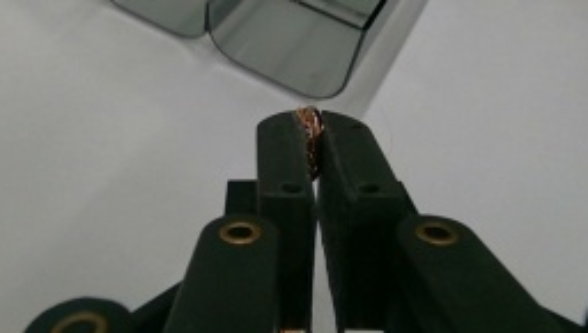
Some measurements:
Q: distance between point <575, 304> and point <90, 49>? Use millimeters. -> Around 199 mm, point to point.
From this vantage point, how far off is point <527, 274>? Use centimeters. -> Close to 17.6 cm.
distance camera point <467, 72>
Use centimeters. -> Looks like 22.5 cm.
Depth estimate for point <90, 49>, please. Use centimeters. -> I'd say 19.6 cm.
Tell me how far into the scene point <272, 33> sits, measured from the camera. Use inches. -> Around 7.1 in.
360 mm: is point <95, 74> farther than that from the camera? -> No
